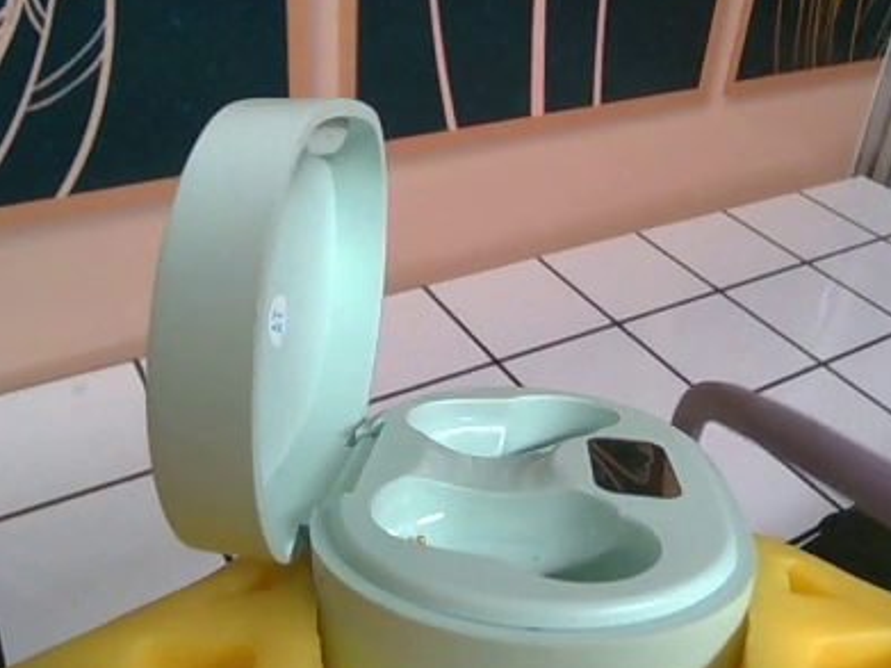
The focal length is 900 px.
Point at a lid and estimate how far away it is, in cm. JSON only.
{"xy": [283, 397], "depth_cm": 9.1}
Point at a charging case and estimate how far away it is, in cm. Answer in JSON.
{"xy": [475, 625], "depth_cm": 6.5}
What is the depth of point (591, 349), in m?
0.600
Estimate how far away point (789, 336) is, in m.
0.636
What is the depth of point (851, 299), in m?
0.687
